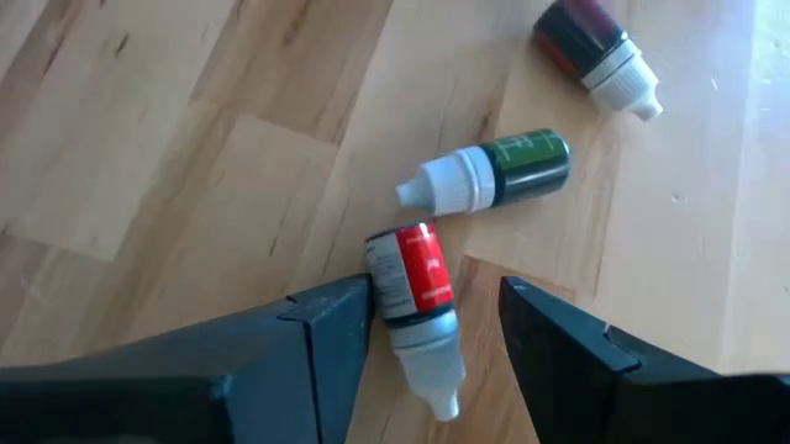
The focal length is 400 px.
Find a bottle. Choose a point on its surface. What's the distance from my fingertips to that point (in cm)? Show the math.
Where the fingertips would meet: at (442, 291), depth: about 10.9 cm
Bottle: at (495, 173), depth: about 9.6 cm
Ahead = object depth - fingertip depth = 9.6 - 10.9 = -1.3 cm
Right of the fingertips: about 1.1 cm
Down from the fingertips: about -3.0 cm
Total distance = sqrt(ahead^2 + right^2 + down^2) = sqrt((-1.3)^2 + 1.1^2 + (-3.0)^2) = 3.4 cm
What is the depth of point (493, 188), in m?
0.097
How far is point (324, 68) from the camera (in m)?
0.108
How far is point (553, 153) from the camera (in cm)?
9.9
